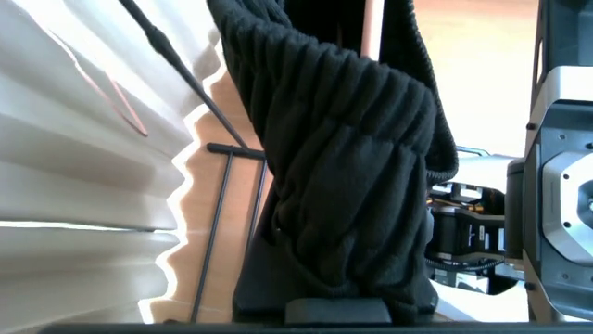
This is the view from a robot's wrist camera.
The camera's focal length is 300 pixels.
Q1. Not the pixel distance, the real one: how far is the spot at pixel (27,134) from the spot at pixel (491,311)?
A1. 126.1 cm

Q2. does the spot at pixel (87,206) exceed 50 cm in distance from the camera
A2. yes

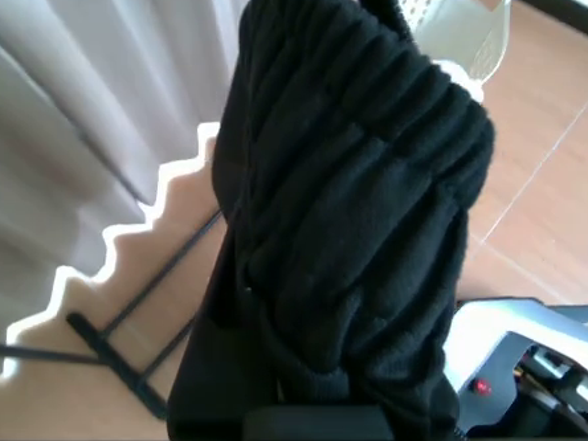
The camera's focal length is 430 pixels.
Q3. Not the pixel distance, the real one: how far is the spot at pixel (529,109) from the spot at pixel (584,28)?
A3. 35.7 cm

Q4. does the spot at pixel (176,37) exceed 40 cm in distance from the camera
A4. yes

